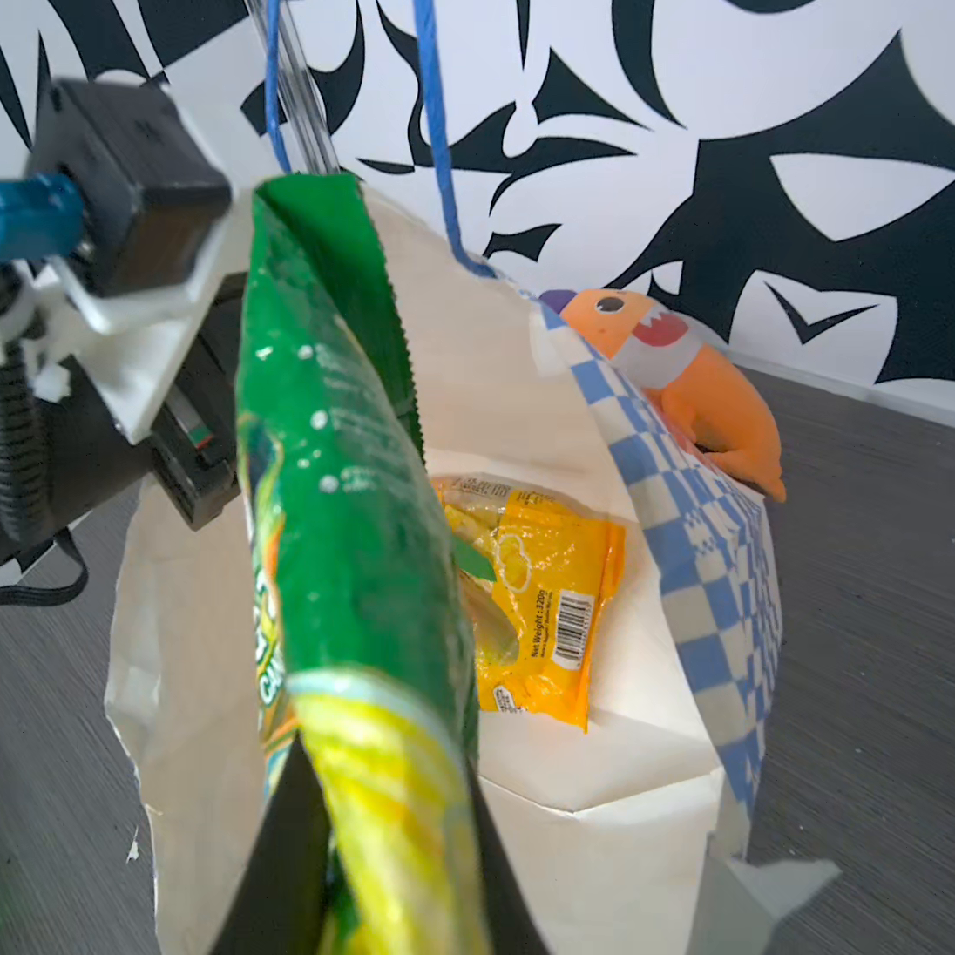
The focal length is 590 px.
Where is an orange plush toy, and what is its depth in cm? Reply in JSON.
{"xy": [657, 347], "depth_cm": 46.9}
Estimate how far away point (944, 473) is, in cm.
43.4
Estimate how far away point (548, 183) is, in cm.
58.9
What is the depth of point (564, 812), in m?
0.363
